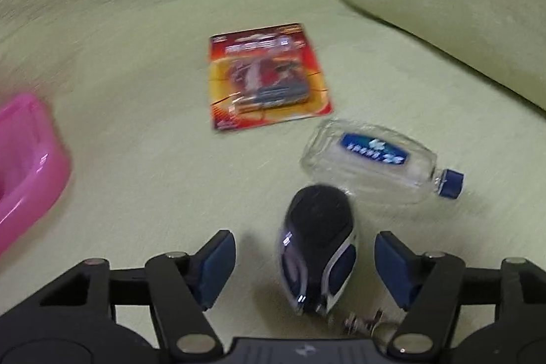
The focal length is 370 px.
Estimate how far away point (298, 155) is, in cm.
21.8
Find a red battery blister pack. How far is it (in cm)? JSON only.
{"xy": [268, 75], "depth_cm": 26.2}
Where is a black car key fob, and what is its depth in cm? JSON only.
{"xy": [315, 246], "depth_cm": 12.6}
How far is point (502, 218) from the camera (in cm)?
17.4
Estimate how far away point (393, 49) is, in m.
0.293
